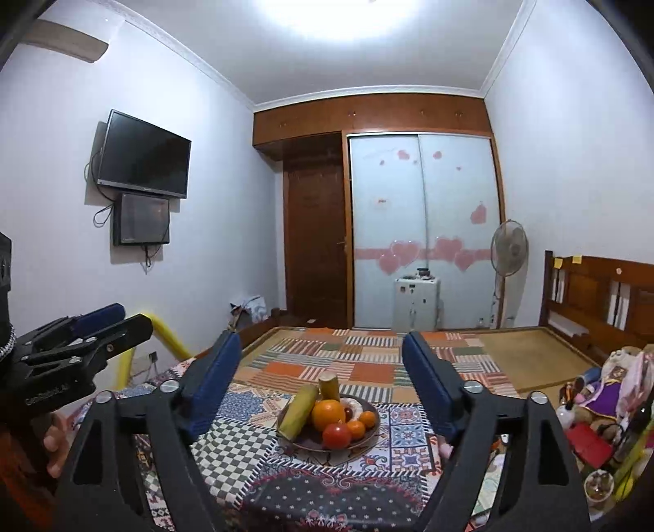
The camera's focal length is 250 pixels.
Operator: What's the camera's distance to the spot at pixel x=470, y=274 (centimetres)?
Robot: about 203.4 centimetres
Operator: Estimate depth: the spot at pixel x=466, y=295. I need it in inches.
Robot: about 80.9 inches
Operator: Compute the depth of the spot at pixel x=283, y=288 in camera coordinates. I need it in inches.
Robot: about 127.0 inches
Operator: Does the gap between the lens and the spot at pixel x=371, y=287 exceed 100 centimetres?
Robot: yes
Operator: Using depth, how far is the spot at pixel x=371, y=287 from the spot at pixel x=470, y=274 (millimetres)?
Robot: about 959 millimetres
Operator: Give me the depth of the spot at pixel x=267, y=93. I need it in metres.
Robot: about 2.140 metres
